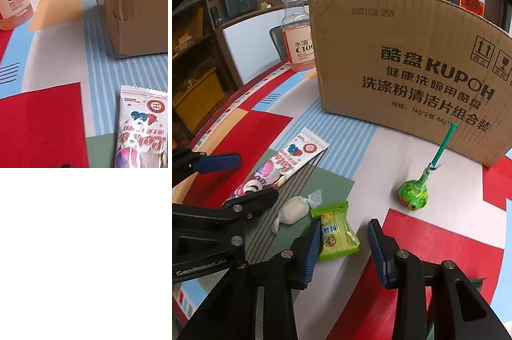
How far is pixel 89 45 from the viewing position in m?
0.204

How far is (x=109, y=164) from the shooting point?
118 millimetres

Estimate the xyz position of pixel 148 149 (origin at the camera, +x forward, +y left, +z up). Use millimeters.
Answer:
(110, -41, -42)

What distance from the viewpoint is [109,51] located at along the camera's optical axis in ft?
0.633

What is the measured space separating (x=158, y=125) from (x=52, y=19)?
21.2 cm

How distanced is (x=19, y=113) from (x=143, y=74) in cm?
11.9

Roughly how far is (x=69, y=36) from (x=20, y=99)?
9.7cm

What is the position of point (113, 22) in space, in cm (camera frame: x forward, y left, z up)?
(15.6, -2.4, 5.5)

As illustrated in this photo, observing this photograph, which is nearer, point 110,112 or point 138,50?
point 110,112

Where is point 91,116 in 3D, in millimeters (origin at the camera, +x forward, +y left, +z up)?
(146, -6, -26)

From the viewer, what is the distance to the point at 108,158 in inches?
4.79

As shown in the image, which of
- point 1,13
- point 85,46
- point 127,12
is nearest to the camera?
point 127,12

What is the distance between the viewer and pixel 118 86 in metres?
0.160

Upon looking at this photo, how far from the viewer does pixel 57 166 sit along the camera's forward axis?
0.124 meters

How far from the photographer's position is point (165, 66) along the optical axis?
16.8 cm

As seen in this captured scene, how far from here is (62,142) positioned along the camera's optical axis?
136 mm

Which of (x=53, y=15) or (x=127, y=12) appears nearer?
(x=127, y=12)

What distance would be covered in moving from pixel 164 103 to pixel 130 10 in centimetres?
7.9

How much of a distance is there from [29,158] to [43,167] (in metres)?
0.015

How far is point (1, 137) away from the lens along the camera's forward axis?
149 millimetres

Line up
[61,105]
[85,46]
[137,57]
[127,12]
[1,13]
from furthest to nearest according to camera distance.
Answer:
[1,13] → [85,46] → [137,57] → [61,105] → [127,12]

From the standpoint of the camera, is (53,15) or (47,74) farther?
(53,15)

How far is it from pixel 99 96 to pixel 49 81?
0.176 ft
